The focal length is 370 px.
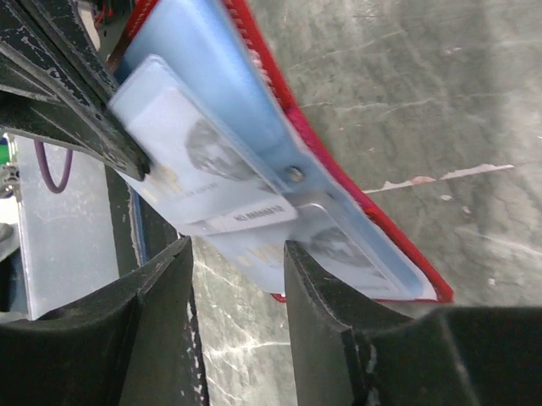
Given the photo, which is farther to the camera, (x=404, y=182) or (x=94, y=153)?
(x=404, y=182)

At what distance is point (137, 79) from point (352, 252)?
0.301 ft

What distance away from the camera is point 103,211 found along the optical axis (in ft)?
1.26

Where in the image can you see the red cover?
(346,181)

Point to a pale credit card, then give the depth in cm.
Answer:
(223, 181), 12.2 cm

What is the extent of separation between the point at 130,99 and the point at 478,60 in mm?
128

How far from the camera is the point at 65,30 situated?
114 millimetres

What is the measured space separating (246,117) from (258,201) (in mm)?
29

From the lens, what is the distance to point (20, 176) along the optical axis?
634 mm

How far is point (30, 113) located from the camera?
5.64 inches

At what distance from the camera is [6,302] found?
0.96 meters

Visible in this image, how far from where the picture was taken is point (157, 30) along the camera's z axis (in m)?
0.11

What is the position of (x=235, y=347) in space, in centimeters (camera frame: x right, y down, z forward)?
(-2.5, 10.0, 25.5)

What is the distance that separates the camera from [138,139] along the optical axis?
0.409 ft

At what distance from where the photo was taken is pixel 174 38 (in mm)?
108

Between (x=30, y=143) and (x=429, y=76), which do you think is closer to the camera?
(x=429, y=76)

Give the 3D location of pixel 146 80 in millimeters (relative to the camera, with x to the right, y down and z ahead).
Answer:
(-36, -36, 105)

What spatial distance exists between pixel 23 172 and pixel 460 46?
696 millimetres

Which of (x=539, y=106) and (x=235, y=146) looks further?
(x=539, y=106)
